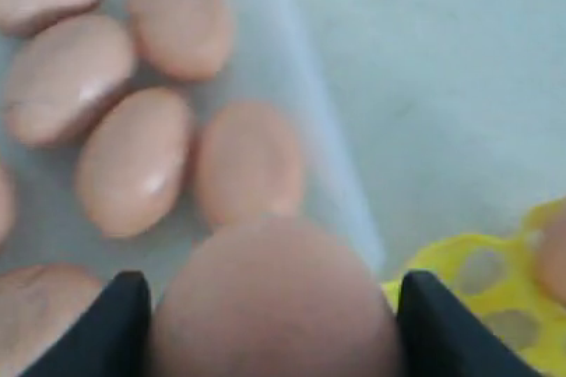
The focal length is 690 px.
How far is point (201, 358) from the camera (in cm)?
9.2
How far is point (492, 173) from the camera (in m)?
0.319
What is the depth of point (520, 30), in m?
0.345
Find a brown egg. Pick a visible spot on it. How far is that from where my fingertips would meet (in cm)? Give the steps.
Where the fingertips would meet: at (275, 320), depth ≈ 12.0 cm
Brown egg: at (276, 369), depth ≈ 9.0 cm
Ahead = object depth − fingertip depth = 9.0 − 12.0 = -3.0 cm
Right of the fingertips ≈ 0.0 cm
Down from the fingertips ≈ -0.2 cm
Straight-line distance = √(ahead² + right² + down²) = √((-3.0)² + 0.0² + (-0.2)²) = 3.0 cm
